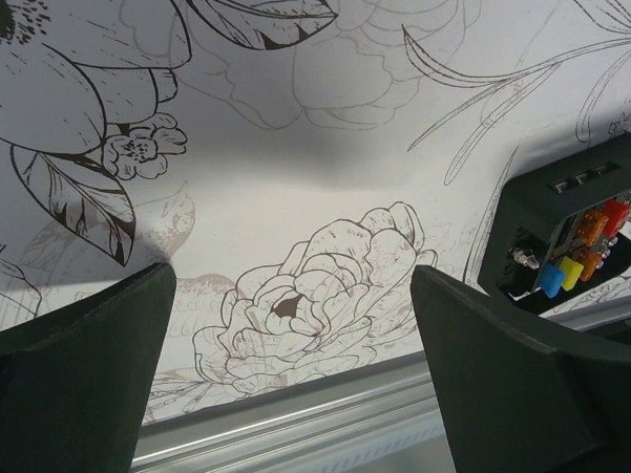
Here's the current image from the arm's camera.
Question: Give the along-axis distance from the fingertip plane to the yellow fuse near (571, 267).
Answer: Approximately 4.1 cm.

Question: From the wrist camera, does the fuse box near (550, 263) show up left or right of the gripper?
Answer: The fuse box near (550, 263)? right.

Question: Side of the yellow fuse near (571, 267) with respect to the end effector: left or right?
Answer: That's right.

